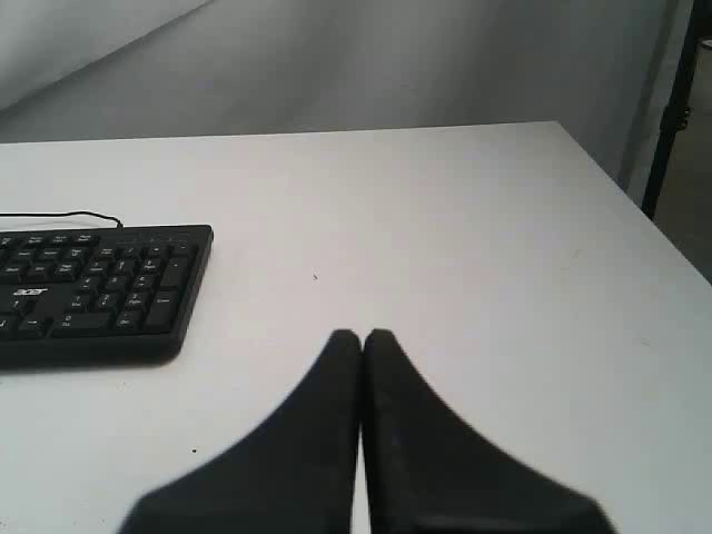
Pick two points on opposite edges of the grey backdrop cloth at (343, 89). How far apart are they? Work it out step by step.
Actual span ≈ 103.1 cm
Endpoints: (28, 89), (642, 89)
Span in the image = 642 - 28 = 614 px
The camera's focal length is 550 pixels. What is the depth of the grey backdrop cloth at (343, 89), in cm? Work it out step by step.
Distance from the camera = focal length × actual span / span in the image = 550 × 103.1 / 614 = 92.4 cm
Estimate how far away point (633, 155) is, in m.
1.075
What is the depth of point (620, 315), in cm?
40.0
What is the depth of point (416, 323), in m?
0.394
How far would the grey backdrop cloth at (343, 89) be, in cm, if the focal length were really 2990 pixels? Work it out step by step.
Distance from the camera = focal length × actual span / span in the image = 2990 × 103.1 / 614 = 502.1 cm
